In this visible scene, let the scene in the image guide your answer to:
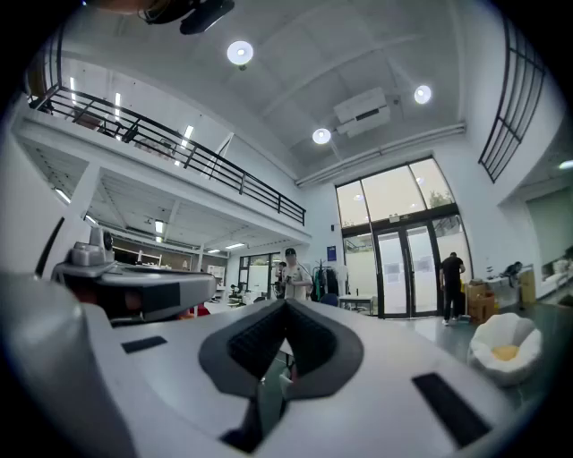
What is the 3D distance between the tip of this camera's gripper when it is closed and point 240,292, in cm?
609.0

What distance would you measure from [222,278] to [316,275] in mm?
4501

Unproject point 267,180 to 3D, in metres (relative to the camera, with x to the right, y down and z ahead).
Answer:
(-0.604, -1.438, 3.700)

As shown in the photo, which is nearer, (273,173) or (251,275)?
(273,173)

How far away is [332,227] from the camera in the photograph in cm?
401.9

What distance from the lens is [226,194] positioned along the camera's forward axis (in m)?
2.391

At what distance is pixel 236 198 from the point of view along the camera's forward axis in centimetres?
254.2

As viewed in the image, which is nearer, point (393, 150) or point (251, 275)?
point (393, 150)

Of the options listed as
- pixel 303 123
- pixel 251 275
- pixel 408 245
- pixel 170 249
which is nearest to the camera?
pixel 170 249

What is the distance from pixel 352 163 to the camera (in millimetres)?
3792

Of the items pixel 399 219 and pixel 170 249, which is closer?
pixel 170 249

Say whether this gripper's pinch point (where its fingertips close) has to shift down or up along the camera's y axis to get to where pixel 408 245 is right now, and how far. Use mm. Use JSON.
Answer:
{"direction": "down", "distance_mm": 340}

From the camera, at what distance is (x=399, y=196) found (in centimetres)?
319.1

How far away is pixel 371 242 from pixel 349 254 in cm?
70.6

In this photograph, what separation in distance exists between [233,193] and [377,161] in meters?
4.194

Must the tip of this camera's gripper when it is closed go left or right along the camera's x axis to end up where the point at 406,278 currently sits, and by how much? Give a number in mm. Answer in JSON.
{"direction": "right", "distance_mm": 3000}

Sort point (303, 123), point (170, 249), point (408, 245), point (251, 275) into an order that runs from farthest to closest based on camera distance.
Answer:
1. point (251, 275)
2. point (303, 123)
3. point (408, 245)
4. point (170, 249)

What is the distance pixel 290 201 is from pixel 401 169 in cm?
369.6

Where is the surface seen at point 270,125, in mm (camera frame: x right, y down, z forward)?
(-554, -3315, 3625)

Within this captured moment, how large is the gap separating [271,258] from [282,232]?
2.184m

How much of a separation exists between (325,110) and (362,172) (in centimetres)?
220.6

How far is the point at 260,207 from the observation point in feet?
9.779

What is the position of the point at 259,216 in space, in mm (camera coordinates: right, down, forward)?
(-656, -327, 2987)

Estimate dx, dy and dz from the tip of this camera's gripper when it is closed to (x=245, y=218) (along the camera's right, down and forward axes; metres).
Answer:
(-0.872, -0.298, 2.605)

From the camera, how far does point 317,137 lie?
3.307 metres

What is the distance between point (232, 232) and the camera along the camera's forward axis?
13.023 feet

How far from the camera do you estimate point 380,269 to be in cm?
316.2
